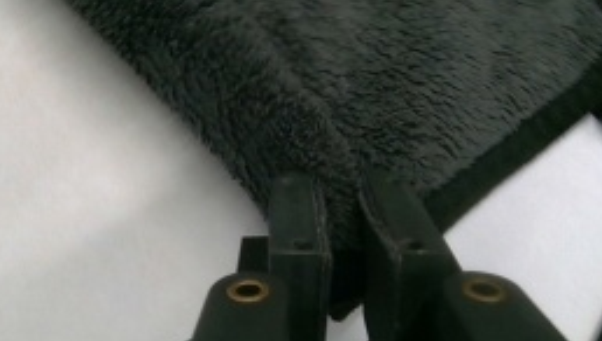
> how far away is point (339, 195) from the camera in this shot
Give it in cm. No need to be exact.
10
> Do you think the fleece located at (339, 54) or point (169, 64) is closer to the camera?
point (169, 64)
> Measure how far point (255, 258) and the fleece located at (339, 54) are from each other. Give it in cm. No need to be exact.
6
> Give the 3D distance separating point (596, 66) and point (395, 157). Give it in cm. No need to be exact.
9
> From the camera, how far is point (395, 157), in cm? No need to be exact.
12
